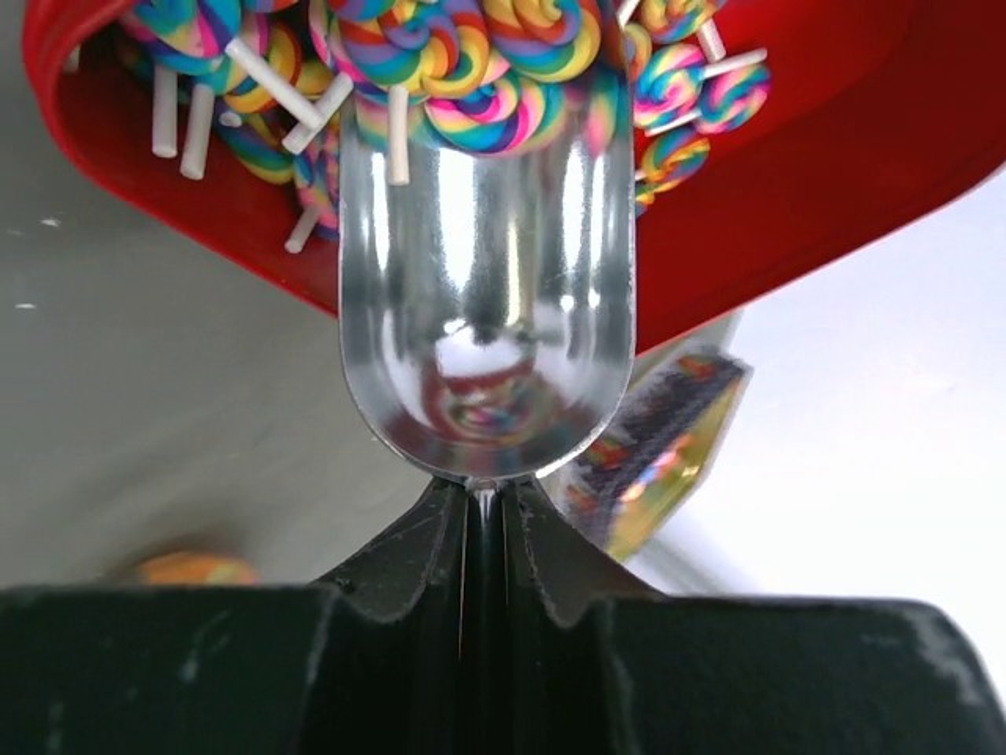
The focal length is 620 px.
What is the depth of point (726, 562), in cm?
77.8
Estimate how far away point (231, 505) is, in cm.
22.9
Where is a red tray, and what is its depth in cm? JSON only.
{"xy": [882, 121], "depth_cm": 21.3}
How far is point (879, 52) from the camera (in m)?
0.209
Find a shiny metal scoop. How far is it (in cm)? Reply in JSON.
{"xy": [488, 274], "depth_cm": 11.5}
